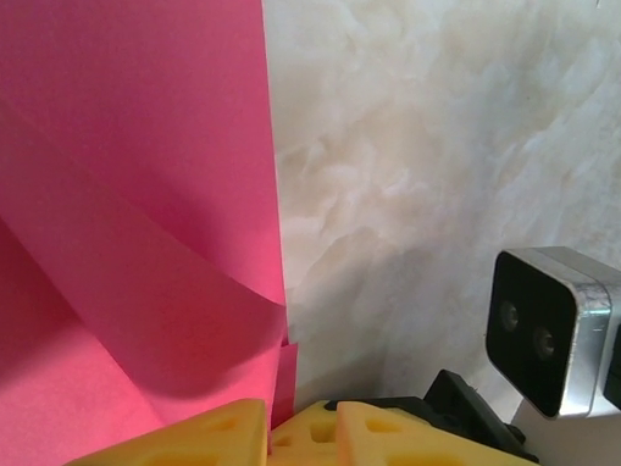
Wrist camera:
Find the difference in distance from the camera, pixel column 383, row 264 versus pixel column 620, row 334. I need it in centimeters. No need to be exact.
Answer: It's 6 cm farther away.
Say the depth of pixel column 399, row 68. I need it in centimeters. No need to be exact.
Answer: That's 14 cm.
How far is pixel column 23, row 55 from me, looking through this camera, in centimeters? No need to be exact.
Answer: About 8 cm.
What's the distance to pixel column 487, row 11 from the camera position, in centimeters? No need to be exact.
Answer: I'd say 16 cm.
